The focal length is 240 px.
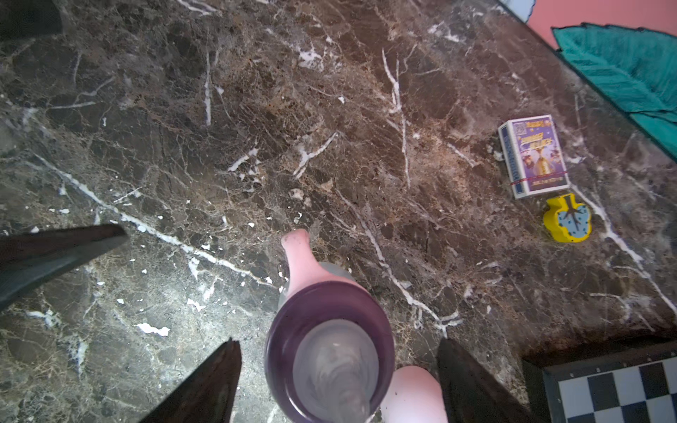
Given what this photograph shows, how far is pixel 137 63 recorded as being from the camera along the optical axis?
26.8 centimetres

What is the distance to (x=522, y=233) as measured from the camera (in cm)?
29.2

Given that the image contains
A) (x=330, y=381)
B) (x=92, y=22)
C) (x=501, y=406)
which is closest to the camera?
(x=501, y=406)

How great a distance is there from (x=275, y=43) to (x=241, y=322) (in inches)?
11.94

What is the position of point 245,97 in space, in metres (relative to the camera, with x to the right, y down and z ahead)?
(-0.104, -0.131, 0.276)

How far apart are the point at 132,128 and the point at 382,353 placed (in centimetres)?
32.2

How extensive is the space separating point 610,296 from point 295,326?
40.7 cm

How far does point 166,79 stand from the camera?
0.269 metres

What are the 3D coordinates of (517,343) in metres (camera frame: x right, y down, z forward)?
(0.212, 0.137, 0.275)

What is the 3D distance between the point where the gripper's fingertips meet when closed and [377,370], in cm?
3.2

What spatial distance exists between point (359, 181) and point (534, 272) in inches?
9.33

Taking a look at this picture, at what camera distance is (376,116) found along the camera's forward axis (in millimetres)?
290

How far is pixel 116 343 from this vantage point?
0.233 metres

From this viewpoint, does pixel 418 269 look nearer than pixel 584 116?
Yes

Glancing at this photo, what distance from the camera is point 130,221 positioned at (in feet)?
0.813

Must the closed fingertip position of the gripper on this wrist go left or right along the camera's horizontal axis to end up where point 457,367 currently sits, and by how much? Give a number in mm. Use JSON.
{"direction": "right", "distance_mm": 40}

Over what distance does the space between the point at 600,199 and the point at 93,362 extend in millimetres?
605

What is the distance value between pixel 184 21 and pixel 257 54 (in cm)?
9.1

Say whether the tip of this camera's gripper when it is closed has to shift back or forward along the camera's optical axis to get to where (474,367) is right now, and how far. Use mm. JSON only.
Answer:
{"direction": "back", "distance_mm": 20}

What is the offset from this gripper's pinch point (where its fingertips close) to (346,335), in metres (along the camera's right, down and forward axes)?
(0.005, 0.000, 0.014)

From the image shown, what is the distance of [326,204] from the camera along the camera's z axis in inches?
10.68

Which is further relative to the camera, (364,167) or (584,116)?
(584,116)

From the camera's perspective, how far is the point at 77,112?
0.837 ft

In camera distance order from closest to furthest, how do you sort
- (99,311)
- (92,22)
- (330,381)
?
(330,381)
(99,311)
(92,22)

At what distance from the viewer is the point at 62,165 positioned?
247 millimetres

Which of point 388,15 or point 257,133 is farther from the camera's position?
point 388,15

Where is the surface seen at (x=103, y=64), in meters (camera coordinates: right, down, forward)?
(-0.258, -0.159, 0.264)
